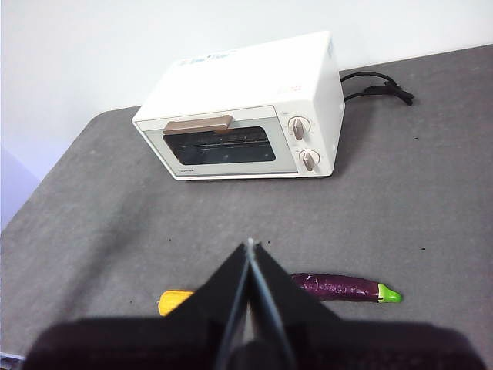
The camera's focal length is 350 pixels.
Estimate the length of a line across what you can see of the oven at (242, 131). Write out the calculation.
True size: about 26.3 cm
Endpoints: (225, 51), (253, 178)
Size in the image = sqrt((253 - 225)^2 + (178 - 51)^2) = 130 px
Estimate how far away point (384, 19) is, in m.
0.79
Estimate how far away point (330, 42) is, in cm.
62.7
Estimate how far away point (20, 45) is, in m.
1.03
